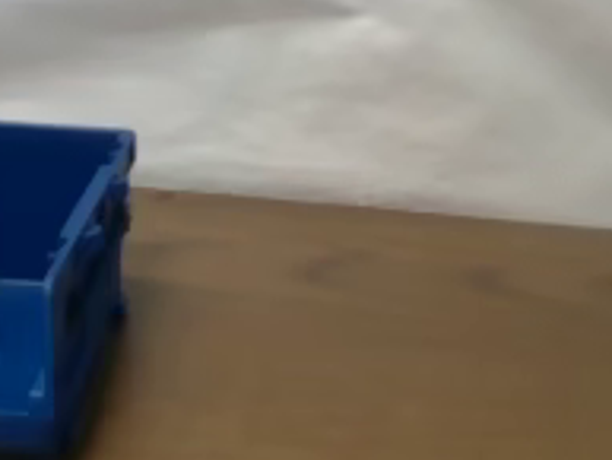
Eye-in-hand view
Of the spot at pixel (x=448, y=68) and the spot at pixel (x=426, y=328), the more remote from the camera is the spot at pixel (x=448, y=68).
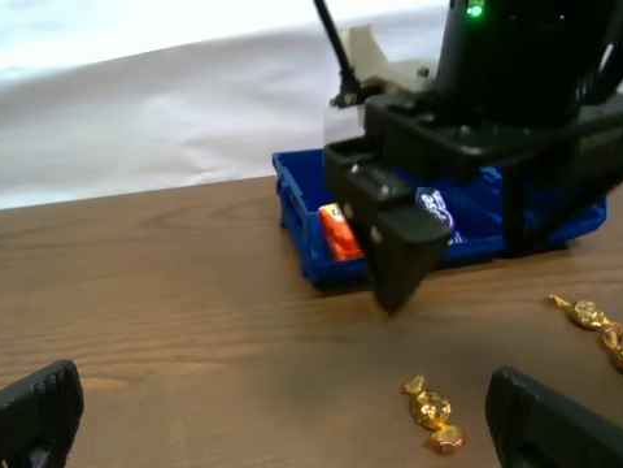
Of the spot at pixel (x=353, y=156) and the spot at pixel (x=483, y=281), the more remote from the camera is the spot at pixel (x=483, y=281).
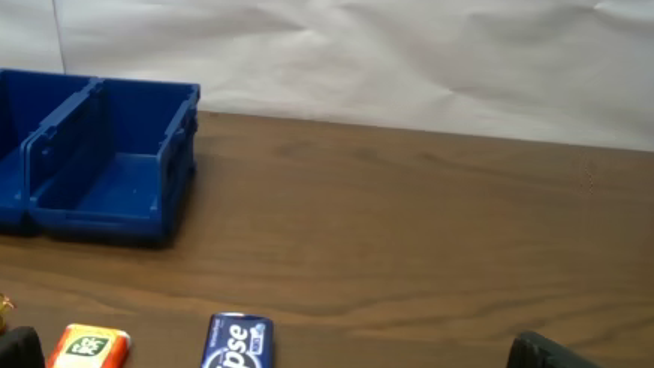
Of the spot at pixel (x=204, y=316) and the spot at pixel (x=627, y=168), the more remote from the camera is the spot at pixel (x=627, y=168).
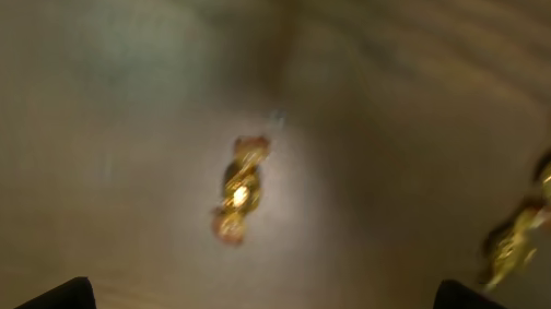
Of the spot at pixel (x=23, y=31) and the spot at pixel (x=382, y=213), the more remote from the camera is the spot at pixel (x=382, y=213).
